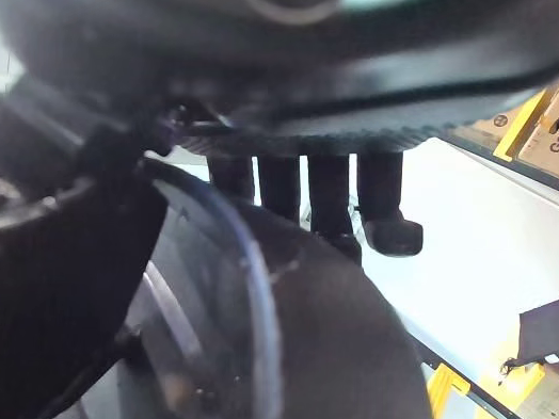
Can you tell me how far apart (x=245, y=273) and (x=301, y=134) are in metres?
0.03

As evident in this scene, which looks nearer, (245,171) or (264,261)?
(264,261)

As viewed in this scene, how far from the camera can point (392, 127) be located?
0.213 feet

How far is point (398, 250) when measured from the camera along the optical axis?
125 millimetres

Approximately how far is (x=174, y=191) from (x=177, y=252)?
0.02 m

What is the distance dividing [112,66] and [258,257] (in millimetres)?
40

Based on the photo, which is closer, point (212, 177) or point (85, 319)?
point (85, 319)

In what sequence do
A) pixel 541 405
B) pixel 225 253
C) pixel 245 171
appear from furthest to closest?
1. pixel 541 405
2. pixel 245 171
3. pixel 225 253

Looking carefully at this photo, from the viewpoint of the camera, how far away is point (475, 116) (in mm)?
64

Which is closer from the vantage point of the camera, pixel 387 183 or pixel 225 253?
pixel 225 253

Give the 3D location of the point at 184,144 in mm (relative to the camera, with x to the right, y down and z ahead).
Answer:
(-22, -15, 76)

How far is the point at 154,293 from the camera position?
88mm

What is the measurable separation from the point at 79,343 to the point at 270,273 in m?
0.04

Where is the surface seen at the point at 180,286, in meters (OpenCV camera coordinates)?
(-0.026, 0.020, 0.083)

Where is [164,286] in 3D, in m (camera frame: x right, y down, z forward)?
(-0.031, 0.021, 0.086)

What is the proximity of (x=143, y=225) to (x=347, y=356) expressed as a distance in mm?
47

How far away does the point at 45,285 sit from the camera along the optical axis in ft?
0.17

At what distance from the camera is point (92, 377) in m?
0.07

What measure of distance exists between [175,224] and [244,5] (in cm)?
5.2

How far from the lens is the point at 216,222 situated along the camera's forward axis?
7.0cm

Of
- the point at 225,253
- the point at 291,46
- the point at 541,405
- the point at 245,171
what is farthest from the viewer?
the point at 541,405

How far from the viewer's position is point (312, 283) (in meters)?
0.06

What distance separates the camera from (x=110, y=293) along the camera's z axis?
64 mm
